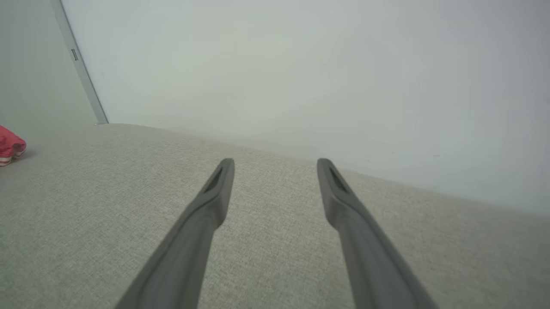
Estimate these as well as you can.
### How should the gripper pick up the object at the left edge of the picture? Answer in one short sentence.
Move left until it is fully in view, then pinch it gently and lift it slowly.

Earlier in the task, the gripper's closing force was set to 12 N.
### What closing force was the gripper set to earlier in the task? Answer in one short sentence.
The gripper's closing force was set to 12 N.

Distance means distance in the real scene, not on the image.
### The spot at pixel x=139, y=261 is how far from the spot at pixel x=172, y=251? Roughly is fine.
145 millimetres

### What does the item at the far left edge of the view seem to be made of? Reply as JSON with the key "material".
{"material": "fabric or another soft, flexible material"}

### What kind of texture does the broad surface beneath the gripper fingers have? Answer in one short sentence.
It has a fine, speckled, grainy texture.

